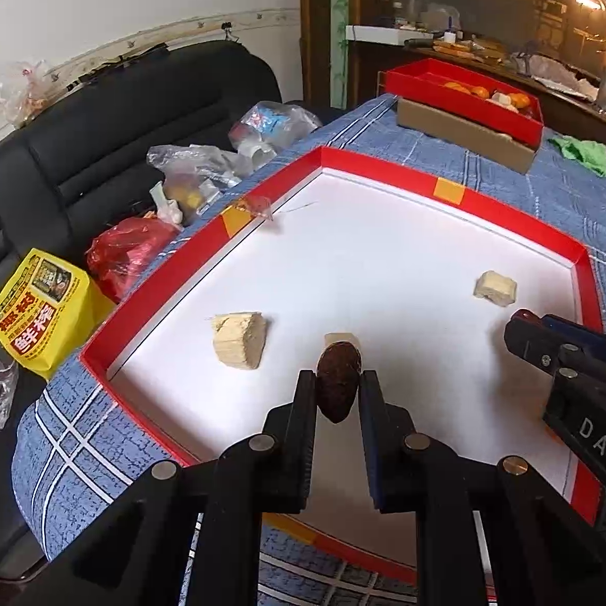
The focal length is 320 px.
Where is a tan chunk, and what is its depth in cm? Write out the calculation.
Position in the image: (240, 331)
Opposite edges: (239, 312), (239, 368)
Size in the image = 368 - 312 = 56 px
True size ≈ 2.7 cm
Distance from the camera = focal length * true size / size in the image = 320 * 2.7 / 56 = 15.4 cm
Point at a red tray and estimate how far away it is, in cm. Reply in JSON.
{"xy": [419, 81], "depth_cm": 35.6}
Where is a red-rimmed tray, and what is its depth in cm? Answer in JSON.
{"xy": [350, 214], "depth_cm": 24.6}
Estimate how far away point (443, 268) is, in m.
0.211
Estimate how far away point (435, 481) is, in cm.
6.2
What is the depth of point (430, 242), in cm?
22.7
